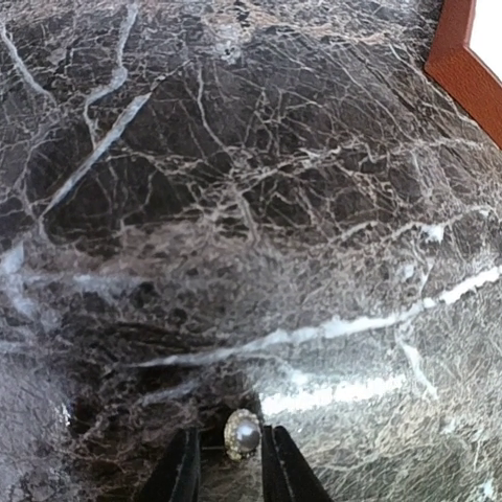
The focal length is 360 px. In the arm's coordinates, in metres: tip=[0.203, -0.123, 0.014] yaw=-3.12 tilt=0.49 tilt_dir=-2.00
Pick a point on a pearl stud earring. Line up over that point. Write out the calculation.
Pearl stud earring: pixel (243, 434)
Spot straight below the gripper: (232, 442)
Offset right in the image ≈ 0.002 m
Offset up in the image ≈ 0.004 m
Image right, in the arm's axes = (cos(yaw), sin(yaw)) = (cos(-3.12), sin(-3.12)) = (-1.000, -0.022)
Image up, in the arm's axes = (-sin(yaw), cos(yaw)) = (0.022, -1.000)
Move = offset right * image right + offset up * image up = 0.002 * (-1.000, -0.022) + 0.004 * (0.022, -1.000) = (-0.002, -0.004) m
Goal = tip + move = (0.203, -0.123) + (-0.002, -0.004) = (0.201, -0.127) m
Distance to move = sqrt((-0.002)^2 + (-0.004)^2) = 0.004 m
Lined up already (within 0.02 m)? 0.004 < 0.02, so yes
